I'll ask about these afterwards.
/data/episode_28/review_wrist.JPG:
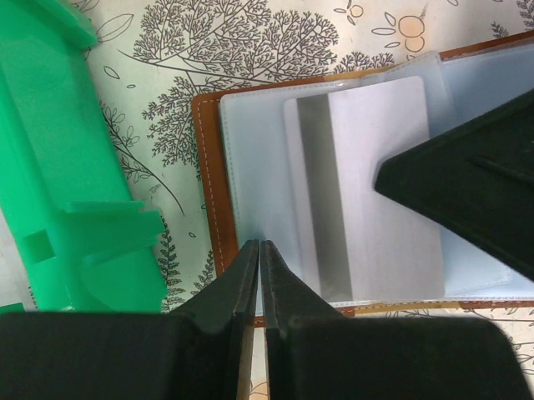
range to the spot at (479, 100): 135 mm.
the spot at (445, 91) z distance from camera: 133 mm.
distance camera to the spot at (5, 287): 155 mm.
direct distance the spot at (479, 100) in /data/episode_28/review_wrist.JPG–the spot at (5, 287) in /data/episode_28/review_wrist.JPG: 210 mm.
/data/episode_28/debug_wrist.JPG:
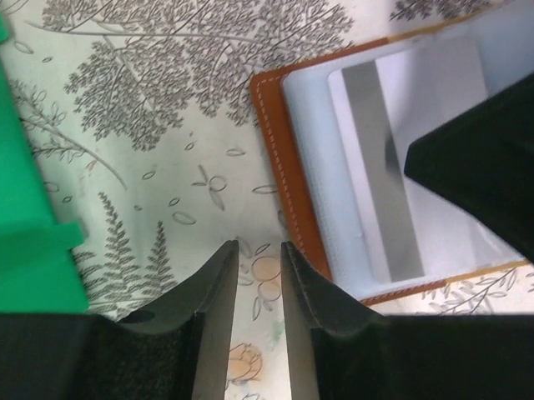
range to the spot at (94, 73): 150 mm.
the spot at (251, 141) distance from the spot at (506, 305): 129 mm.
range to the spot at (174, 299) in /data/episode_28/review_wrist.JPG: 162 mm.
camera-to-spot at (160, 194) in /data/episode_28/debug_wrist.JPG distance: 152 mm.
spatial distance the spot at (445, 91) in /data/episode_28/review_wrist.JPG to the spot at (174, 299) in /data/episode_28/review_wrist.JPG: 141 mm.
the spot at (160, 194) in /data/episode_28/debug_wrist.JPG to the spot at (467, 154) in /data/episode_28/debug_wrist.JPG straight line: 114 mm.
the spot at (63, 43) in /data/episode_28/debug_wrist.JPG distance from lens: 149 mm.
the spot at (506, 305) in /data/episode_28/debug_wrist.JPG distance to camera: 152 mm.
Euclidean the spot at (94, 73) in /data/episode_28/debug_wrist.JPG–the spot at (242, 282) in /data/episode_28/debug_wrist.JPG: 108 mm.
